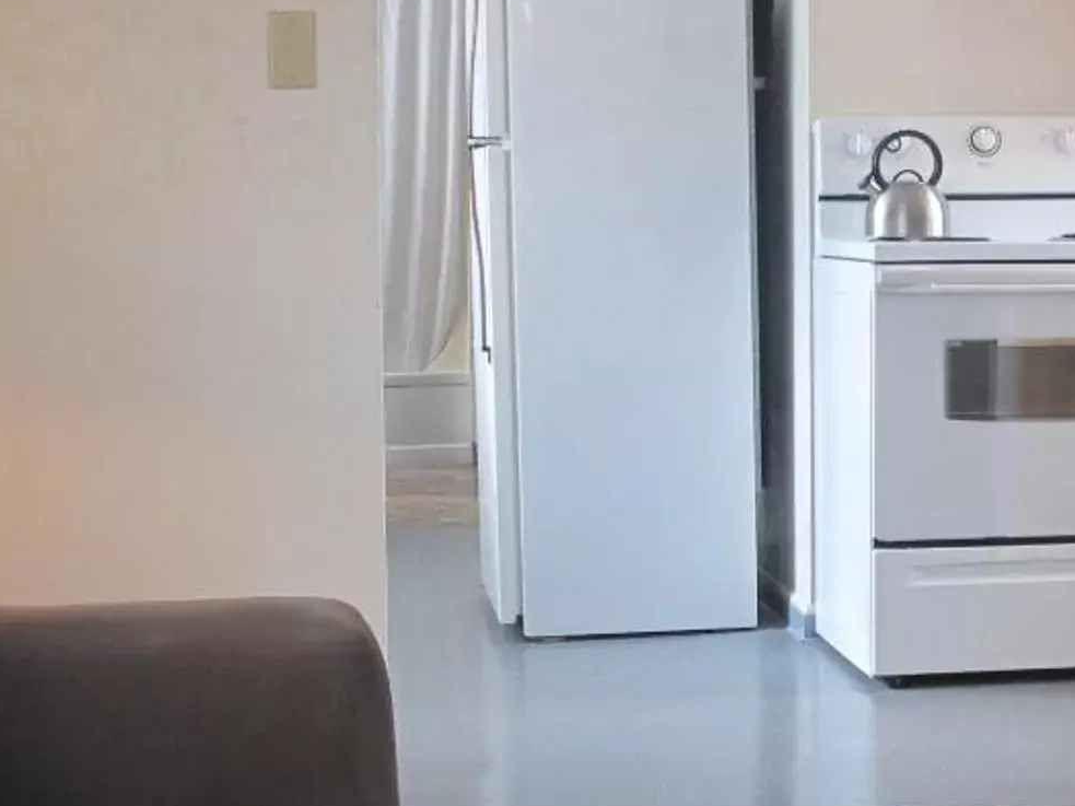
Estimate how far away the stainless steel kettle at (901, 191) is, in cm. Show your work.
Endpoints: (907, 127), (907, 241)
Actual size ≈ 24.9 cm
Size in pixels = 241 - 127 = 114 px
Focal length ≈ 2450 px
Depth = focal length * actual size / size in pixels = 2450 * 24.9 / 114 = 535.1 cm
